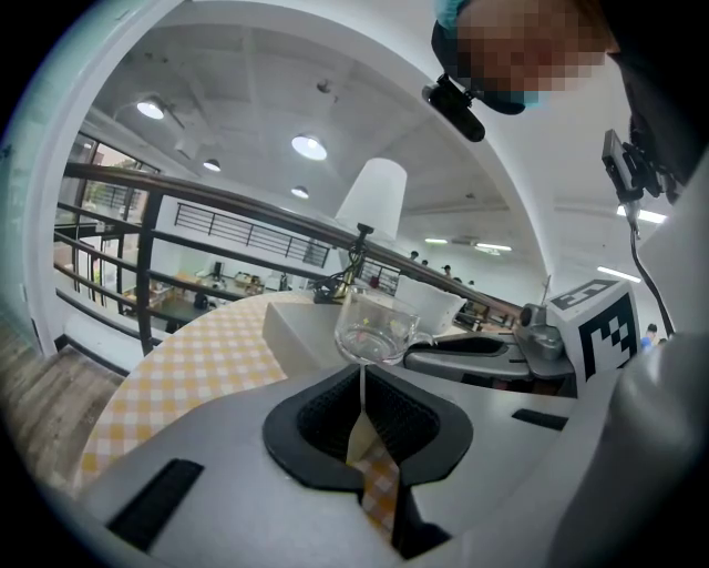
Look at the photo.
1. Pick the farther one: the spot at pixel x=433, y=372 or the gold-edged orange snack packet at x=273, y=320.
Gold-edged orange snack packet not found
2. Distance between the spot at pixel x=376, y=317 and the cup at x=374, y=326 please
(Unit: cm) Digits only.
0.8
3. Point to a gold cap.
Can't see any gold cap
